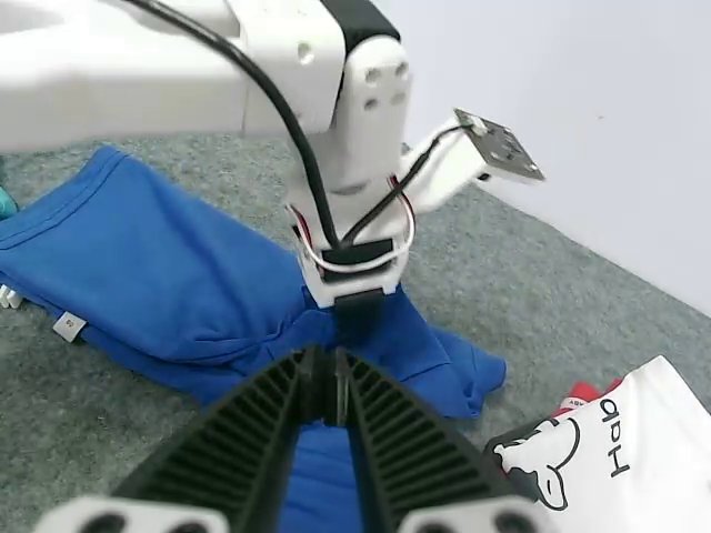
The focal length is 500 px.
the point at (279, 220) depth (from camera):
43.4 cm
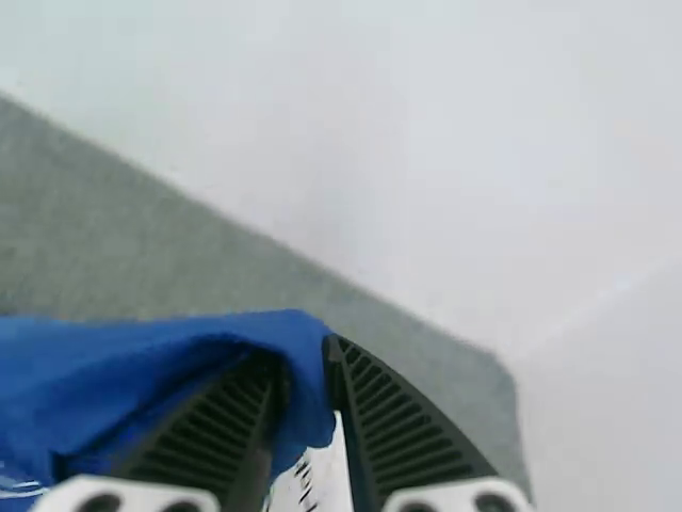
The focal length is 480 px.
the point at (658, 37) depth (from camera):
43.6 cm
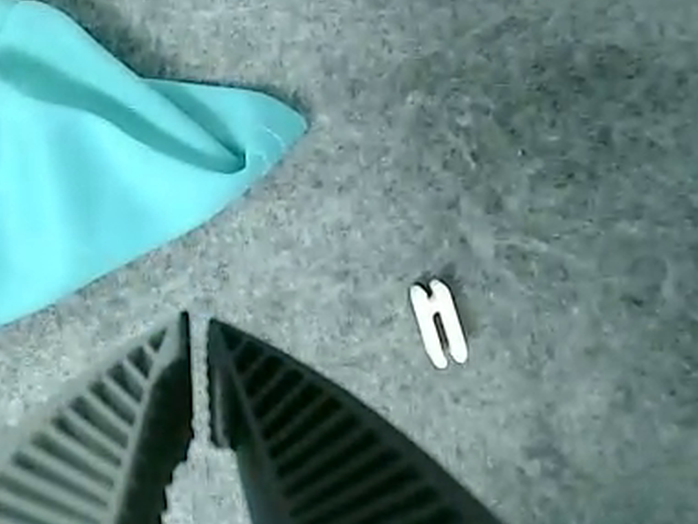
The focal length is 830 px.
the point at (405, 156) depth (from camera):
20.9 cm
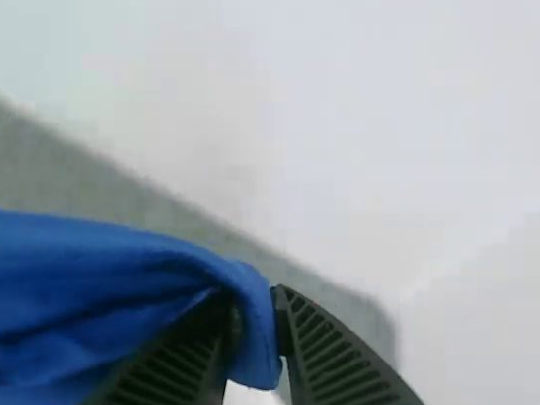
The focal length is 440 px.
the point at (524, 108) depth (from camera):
50.4 cm
